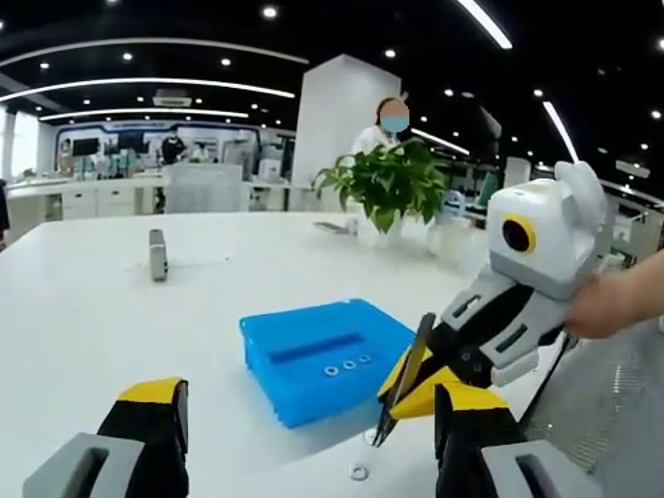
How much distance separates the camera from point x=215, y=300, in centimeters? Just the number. 41.3
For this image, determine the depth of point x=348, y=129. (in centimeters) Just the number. 293.0
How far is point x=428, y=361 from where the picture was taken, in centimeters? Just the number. 16.8
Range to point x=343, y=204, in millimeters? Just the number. 874
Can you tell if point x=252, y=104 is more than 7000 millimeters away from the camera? no
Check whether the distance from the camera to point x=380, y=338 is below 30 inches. yes
